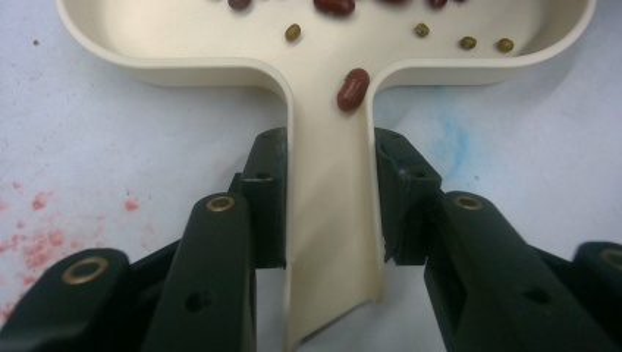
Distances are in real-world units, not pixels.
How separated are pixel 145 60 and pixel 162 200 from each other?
0.05m

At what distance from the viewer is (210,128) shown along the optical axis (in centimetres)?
11.5

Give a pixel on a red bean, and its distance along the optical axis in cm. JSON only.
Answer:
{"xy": [352, 90], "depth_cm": 10.0}

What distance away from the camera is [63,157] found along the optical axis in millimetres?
113

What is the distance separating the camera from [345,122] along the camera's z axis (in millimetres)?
105

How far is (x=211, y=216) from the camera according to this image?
0.07 meters

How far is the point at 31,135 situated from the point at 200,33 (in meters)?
0.07

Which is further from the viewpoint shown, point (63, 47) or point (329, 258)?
point (63, 47)

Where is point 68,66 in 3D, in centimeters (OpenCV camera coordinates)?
(-9.1, -4.1, 11.9)

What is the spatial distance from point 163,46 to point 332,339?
111mm

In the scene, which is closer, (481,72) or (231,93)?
(481,72)

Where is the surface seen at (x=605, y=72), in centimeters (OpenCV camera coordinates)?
(10.7, -3.8, 11.5)

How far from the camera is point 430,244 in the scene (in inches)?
2.94

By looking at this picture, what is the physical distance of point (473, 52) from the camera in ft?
0.36

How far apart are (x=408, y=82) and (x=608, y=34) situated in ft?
0.26

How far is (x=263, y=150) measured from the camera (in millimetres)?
87

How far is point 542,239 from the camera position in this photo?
4.16 inches

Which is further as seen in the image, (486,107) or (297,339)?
(486,107)
